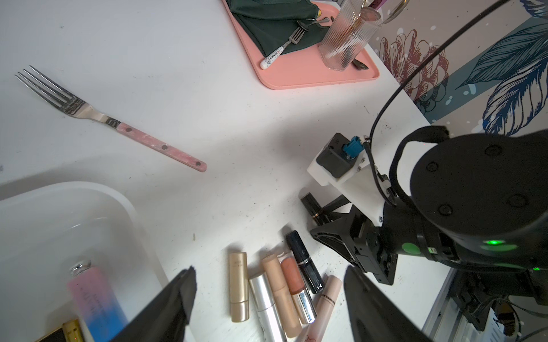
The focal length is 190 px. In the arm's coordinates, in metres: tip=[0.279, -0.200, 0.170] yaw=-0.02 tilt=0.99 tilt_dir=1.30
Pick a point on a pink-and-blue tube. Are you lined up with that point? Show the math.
Pink-and-blue tube: pixel (94, 298)
Spot straight below the gripper: (222, 273)
Offset right in the picture ≈ -0.111 m
Offset up in the picture ≈ -0.018 m
Picture right, in the arm's axes = (cos(yaw), sin(yaw)) = (cos(-0.02), sin(-0.02)) = (1.000, -0.020)
Picture up, in the arm's axes = (-sin(yaw), cos(yaw)) = (0.020, 1.000)
Move = offset right × picture right + offset up × picture up = -0.111 × (1.000, -0.020) + (-0.018) × (0.020, 1.000) = (-0.111, -0.016) m
New position = tip + move = (0.279, -0.200) + (-0.111, -0.016) = (0.168, -0.216) m
Length of the move = √((-0.111)² + (-0.016)²) = 0.112 m
Lined up (within 0.02 m)? 0.112 ≥ 0.02, so no
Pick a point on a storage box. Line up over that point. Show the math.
Storage box: pixel (59, 207)
Spot straight below the gripper: (222, 273)
Offset right in the picture ≈ -0.152 m
Offset up in the picture ≈ 0.048 m
Picture right, in the arm's axes = (cos(yaw), sin(yaw)) = (cos(-0.02), sin(-0.02)) = (1.000, -0.020)
Picture up, in the arm's axes = (-sin(yaw), cos(yaw)) = (0.020, 1.000)
Move = offset right × picture right + offset up × picture up = -0.152 × (1.000, -0.020) + 0.048 × (0.020, 1.000) = (-0.151, 0.051) m
New position = tip + move = (0.279, -0.200) + (-0.151, 0.051) = (0.128, -0.149) m
Length of the move = √((-0.151)² + 0.051²) = 0.159 m
Lined up already (within 0.02 m)? 0.159 ≥ 0.02, so no
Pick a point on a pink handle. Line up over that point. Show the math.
Pink handle: pixel (119, 127)
Spot straight below the gripper: (222, 273)
Offset right in the picture ≈ -0.146 m
Offset up in the picture ≈ 0.151 m
Picture right, in the arm's axes = (cos(yaw), sin(yaw)) = (cos(-0.02), sin(-0.02)) = (1.000, -0.020)
Picture up, in the arm's axes = (-sin(yaw), cos(yaw)) = (0.020, 1.000)
Move = offset right × picture right + offset up × picture up = -0.146 × (1.000, -0.020) + 0.151 × (0.020, 1.000) = (-0.143, 0.154) m
New position = tip + move = (0.279, -0.200) + (-0.143, 0.154) = (0.136, -0.046) m
Length of the move = √((-0.143)² + 0.154²) = 0.210 m
Lined up already (within 0.02 m)? 0.210 ≥ 0.02, so no
